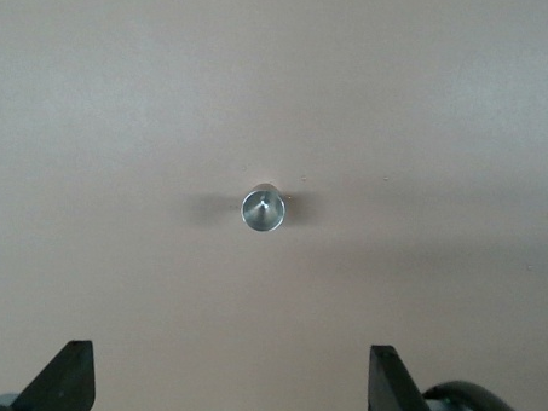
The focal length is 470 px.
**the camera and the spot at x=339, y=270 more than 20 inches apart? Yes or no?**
Yes.

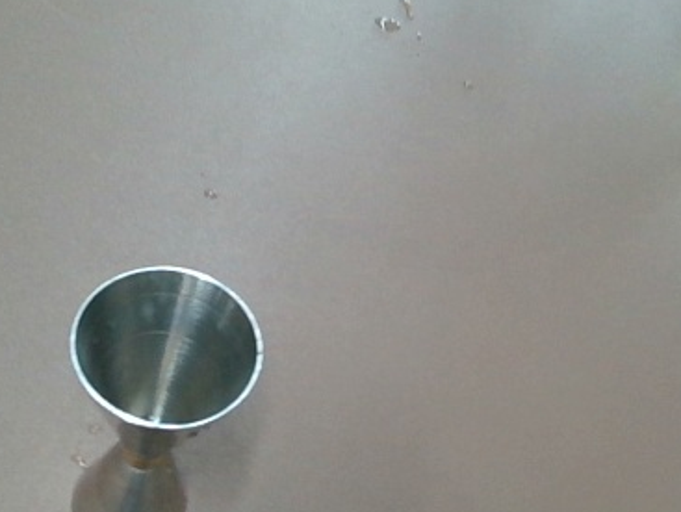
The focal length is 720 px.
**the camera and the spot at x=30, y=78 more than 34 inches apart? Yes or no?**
No.

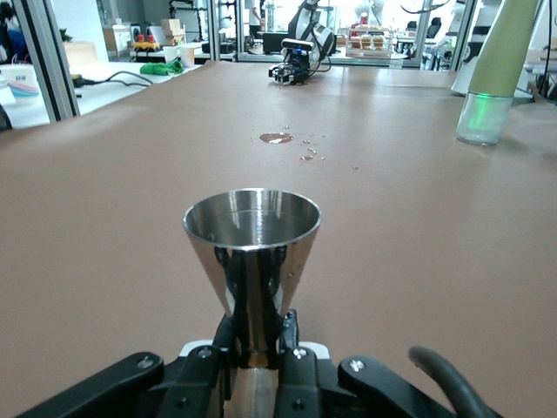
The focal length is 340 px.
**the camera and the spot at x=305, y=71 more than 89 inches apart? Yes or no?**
No.

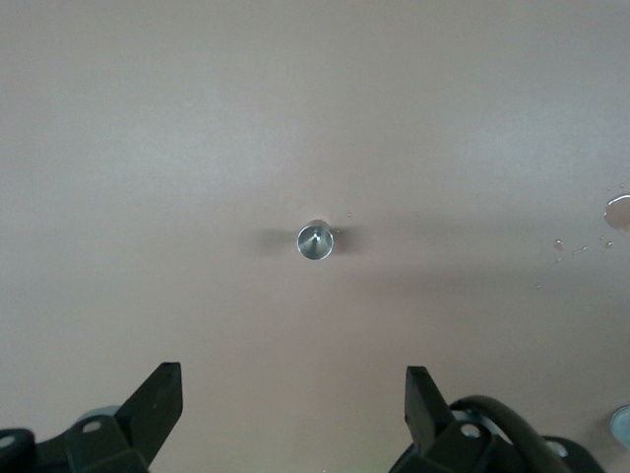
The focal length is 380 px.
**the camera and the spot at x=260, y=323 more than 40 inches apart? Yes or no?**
No.

